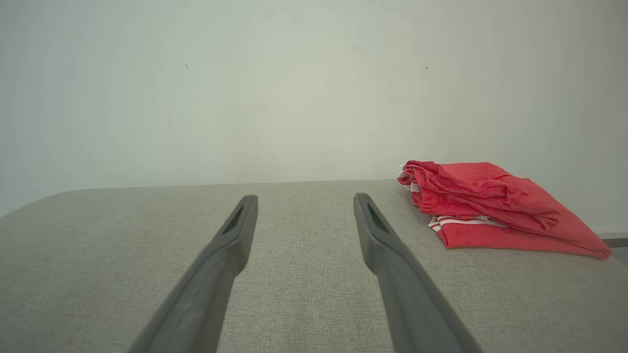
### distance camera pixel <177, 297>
6.3 centimeters

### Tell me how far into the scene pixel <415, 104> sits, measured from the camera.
57.8 centimeters

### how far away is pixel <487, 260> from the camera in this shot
27.0 centimeters

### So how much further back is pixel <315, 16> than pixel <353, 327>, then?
30.9 centimeters

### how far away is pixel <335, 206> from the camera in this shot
38.8 centimeters

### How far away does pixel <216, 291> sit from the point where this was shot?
6.9 centimeters

